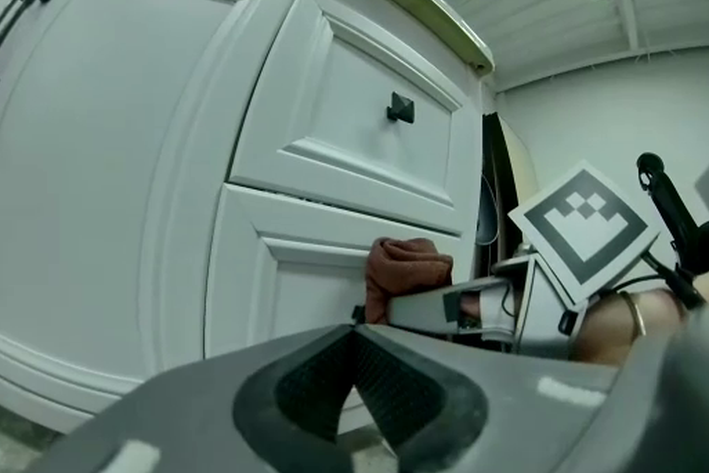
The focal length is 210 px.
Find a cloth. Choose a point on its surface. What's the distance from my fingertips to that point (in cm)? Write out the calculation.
Where the fingertips would meet: pixel (362, 316), depth: about 11.0 cm
Cloth: pixel (400, 267), depth: about 15.4 cm
Ahead = object depth - fingertip depth = 15.4 - 11.0 = 4.4 cm
Right of the fingertips: about 3.2 cm
Down from the fingertips: about -1.7 cm
Total distance = sqrt(ahead^2 + right^2 + down^2) = sqrt(4.4^2 + 3.2^2 + (-1.7)^2) = 5.7 cm
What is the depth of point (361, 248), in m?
0.192
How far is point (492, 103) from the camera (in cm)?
223.7
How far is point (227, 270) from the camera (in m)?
0.137
